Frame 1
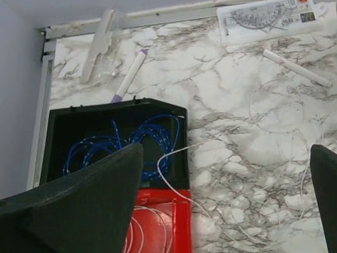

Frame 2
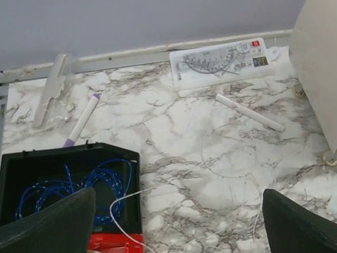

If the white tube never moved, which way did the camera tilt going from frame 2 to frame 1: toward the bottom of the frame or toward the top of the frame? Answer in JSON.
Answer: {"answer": "toward the bottom of the frame"}
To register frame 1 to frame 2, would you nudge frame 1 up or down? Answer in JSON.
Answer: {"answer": "down"}
